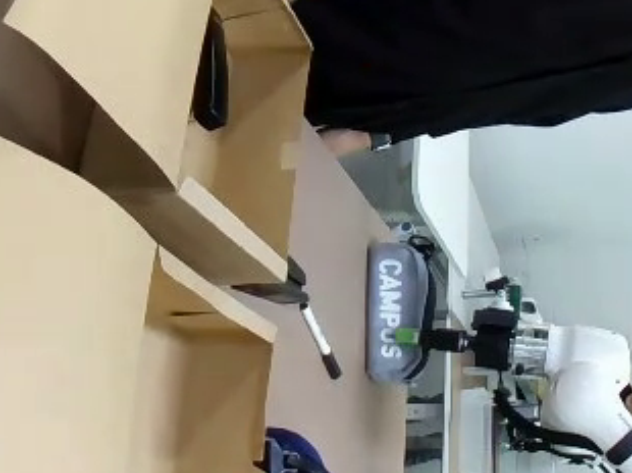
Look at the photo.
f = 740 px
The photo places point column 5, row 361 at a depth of 30.8 cm.
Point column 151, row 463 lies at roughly 55.2 cm from the camera.
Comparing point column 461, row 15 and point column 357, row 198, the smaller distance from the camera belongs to point column 461, row 15.
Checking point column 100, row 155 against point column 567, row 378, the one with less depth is point column 100, row 155.
